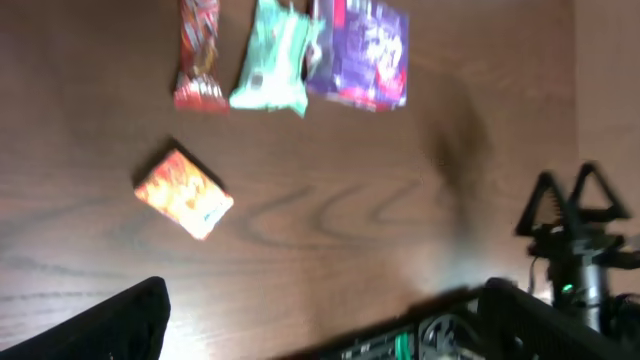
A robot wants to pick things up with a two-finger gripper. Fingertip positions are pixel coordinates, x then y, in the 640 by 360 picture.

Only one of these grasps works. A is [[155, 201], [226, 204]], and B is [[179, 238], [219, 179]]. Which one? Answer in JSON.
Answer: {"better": "B", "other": "finger_hits_object"}

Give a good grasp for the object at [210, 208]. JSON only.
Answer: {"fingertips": [[157, 225], [207, 168]]}

